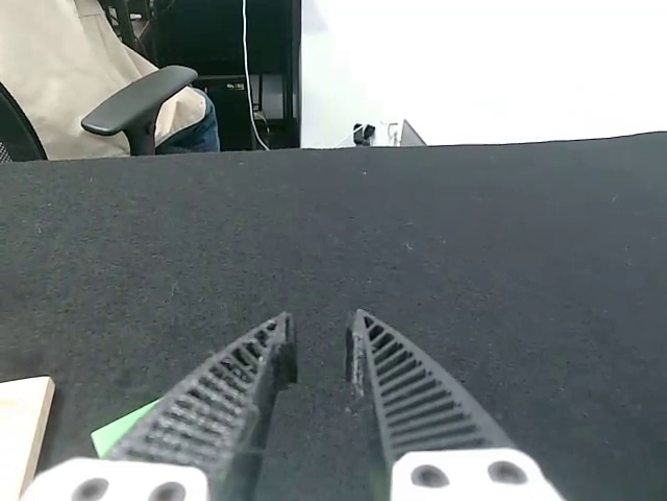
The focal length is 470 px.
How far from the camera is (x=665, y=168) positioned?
0.42m

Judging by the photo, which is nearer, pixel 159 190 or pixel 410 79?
pixel 159 190

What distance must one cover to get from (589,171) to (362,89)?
2.856ft

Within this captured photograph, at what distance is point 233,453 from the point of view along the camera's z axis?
0.269 ft

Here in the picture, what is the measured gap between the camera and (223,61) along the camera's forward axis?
3.913 ft

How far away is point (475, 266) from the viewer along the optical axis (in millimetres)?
312

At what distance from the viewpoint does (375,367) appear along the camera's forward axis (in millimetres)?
109

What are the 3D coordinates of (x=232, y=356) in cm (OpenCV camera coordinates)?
(-2.2, 2.6, 11.1)

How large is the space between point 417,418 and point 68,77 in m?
0.69

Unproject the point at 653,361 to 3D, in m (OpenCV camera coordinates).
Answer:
(0.177, 0.064, 0.257)

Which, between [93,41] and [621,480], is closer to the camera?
[621,480]

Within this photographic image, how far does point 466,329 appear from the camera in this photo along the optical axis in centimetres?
27.1

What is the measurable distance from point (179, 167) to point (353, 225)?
16.5 centimetres

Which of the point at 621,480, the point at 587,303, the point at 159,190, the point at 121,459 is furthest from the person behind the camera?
the point at 159,190

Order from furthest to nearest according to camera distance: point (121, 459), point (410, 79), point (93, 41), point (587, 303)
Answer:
point (410, 79) > point (93, 41) > point (587, 303) > point (121, 459)

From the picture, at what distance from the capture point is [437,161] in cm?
41.9

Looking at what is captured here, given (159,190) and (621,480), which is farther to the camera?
(159,190)

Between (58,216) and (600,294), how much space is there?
0.37m

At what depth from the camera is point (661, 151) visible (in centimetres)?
44.1

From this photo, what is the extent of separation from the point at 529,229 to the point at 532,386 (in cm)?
13.9

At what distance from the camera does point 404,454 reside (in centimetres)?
8.7

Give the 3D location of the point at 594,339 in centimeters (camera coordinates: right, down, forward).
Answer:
(15.0, 5.4, 26.8)

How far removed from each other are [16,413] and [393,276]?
21.4 centimetres
